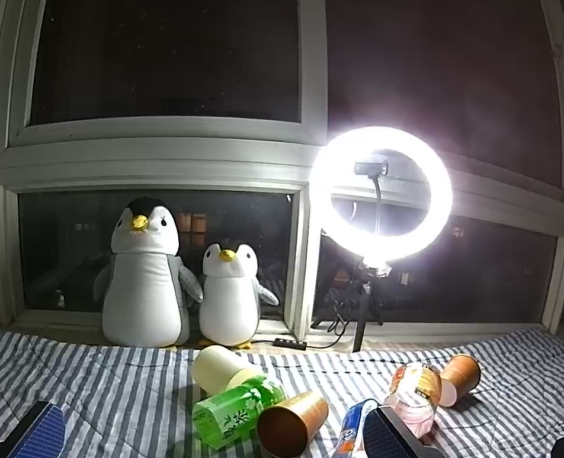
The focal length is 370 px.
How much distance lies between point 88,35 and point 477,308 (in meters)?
1.25

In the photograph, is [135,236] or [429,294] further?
[429,294]

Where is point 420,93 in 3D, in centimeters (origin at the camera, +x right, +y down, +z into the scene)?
(35.6, -35.0, 83.5)

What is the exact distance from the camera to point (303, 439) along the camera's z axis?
1.277ft

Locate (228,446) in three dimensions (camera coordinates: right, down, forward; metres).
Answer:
(-0.060, 0.273, 0.400)

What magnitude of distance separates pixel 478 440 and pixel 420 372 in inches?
6.02

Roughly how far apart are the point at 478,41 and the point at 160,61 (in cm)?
86.8

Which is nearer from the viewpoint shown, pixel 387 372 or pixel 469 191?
pixel 387 372

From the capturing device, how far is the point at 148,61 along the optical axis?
706 mm

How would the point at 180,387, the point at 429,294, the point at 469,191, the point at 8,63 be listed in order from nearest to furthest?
the point at 180,387
the point at 8,63
the point at 469,191
the point at 429,294

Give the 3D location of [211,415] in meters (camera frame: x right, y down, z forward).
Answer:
(-0.079, 0.219, 0.385)

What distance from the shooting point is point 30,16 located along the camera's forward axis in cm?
61.5

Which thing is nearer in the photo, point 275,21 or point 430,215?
point 430,215

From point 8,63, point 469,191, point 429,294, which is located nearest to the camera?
point 8,63

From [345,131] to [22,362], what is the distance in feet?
2.69

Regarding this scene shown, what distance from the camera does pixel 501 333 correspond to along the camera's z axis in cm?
95.9

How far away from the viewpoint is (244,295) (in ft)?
2.33

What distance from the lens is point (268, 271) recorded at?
830 millimetres

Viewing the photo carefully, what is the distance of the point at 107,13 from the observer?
675 millimetres

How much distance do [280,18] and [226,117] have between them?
28.3cm

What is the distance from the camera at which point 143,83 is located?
71.0cm

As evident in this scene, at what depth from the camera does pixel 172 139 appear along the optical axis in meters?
0.71

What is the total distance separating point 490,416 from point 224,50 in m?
0.88
